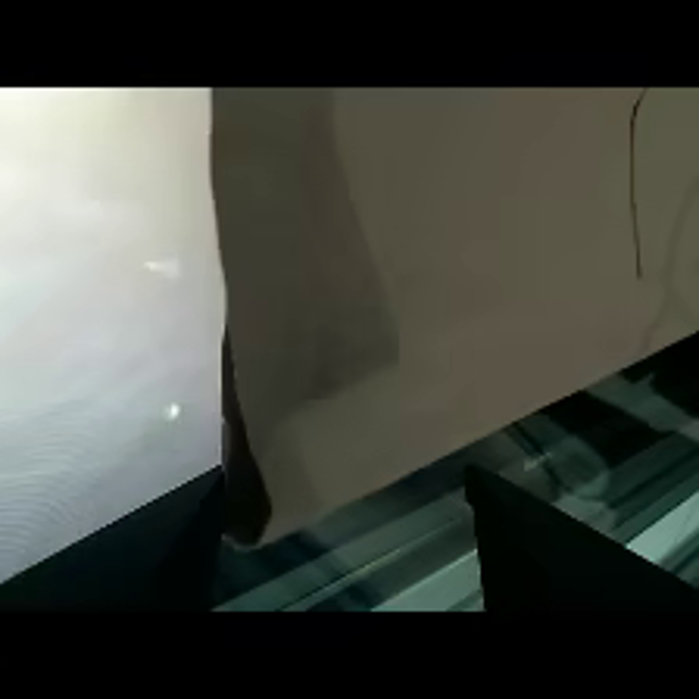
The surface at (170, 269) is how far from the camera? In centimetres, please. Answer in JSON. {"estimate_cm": 16.5}
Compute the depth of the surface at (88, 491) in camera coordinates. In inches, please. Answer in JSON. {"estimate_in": 6.8}
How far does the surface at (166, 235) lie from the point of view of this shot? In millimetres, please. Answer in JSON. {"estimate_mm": 161}
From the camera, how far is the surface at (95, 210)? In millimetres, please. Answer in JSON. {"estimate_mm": 149}
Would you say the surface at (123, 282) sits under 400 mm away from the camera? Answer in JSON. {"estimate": true}
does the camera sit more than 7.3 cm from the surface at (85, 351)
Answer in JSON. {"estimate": true}
